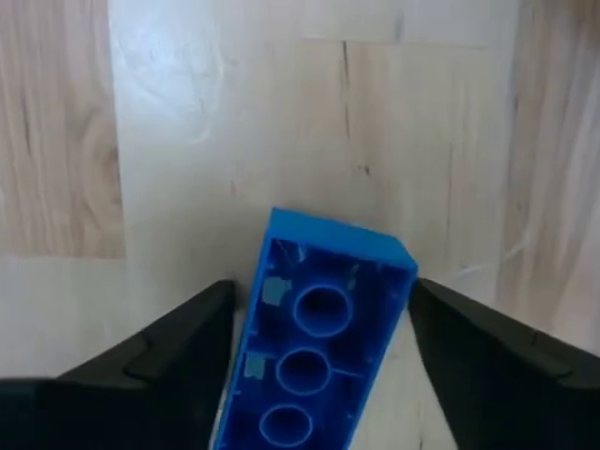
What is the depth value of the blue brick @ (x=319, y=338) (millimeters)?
87 mm
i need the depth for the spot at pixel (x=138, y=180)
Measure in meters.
0.10 m
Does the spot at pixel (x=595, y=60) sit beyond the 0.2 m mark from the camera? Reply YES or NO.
NO
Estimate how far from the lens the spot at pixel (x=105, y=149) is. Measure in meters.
0.09 m
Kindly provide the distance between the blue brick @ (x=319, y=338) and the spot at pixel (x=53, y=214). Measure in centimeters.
7 cm
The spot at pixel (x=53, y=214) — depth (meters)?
0.10 m
